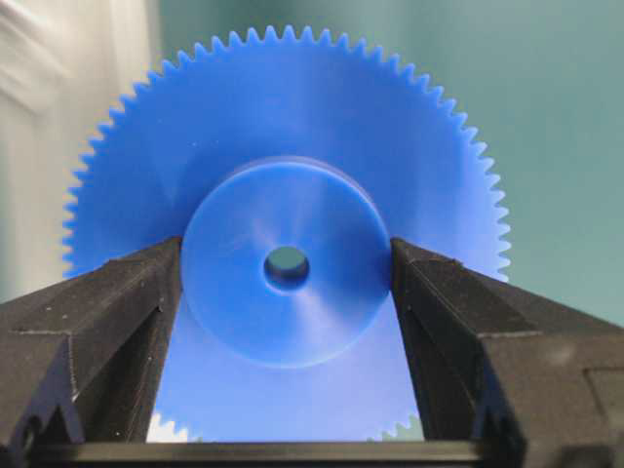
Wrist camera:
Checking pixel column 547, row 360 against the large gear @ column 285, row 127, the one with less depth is pixel column 547, row 360.
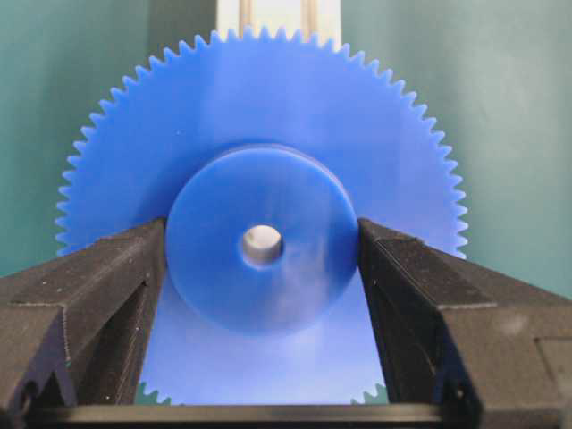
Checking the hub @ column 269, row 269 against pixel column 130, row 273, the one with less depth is pixel column 130, row 273.
